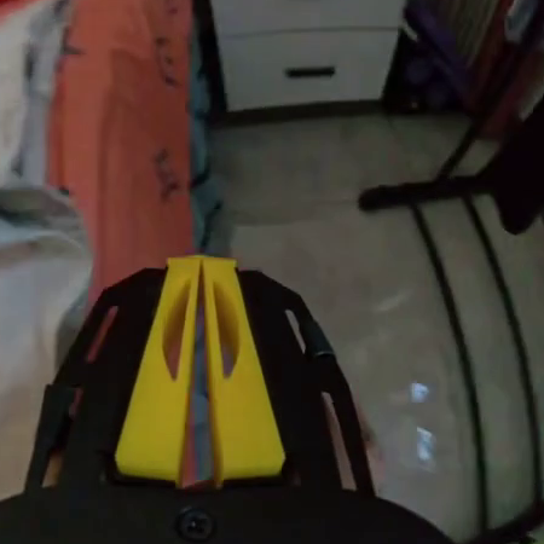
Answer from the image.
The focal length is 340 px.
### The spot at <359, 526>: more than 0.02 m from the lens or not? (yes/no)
Yes

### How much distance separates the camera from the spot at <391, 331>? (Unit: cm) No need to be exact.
About 76 cm

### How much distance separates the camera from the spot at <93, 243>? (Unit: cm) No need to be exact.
About 21 cm

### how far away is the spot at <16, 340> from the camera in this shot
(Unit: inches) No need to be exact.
About 6 in

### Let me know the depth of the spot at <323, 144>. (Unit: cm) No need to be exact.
About 93 cm

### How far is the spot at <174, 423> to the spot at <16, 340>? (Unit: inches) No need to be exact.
About 6 in

